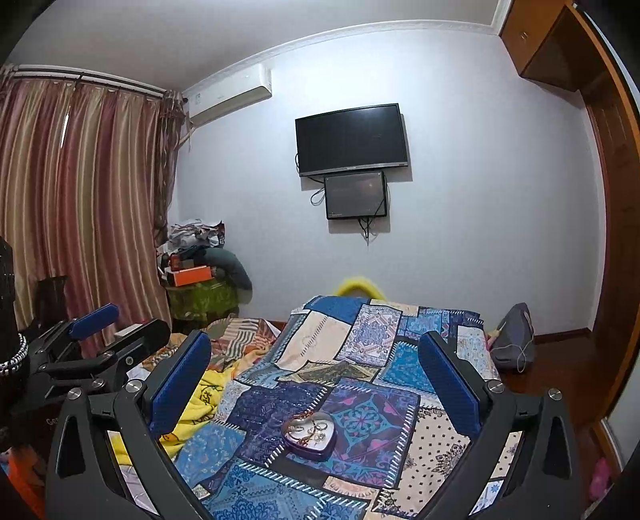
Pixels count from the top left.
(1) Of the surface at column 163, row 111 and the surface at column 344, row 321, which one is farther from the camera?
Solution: surface at column 163, row 111
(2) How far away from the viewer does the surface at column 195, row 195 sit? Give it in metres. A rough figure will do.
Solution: 2.1
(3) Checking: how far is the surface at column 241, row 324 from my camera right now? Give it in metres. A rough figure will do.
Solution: 1.3
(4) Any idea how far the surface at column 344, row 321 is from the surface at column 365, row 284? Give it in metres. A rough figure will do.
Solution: 0.8
